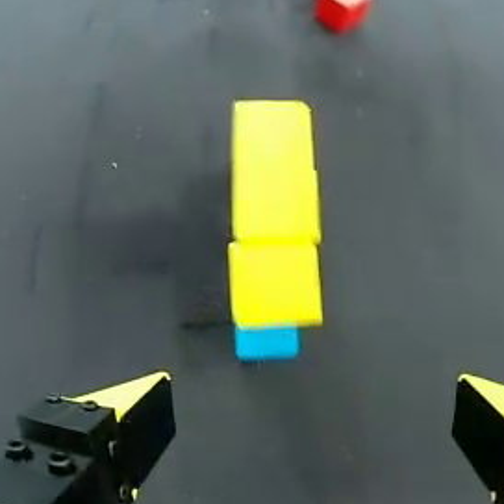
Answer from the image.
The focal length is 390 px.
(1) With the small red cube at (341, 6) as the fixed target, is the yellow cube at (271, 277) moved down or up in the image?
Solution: up
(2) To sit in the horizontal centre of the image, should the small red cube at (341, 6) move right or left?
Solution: left
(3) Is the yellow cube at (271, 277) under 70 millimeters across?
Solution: yes
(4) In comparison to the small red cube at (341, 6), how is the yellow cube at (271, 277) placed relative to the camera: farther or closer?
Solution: closer
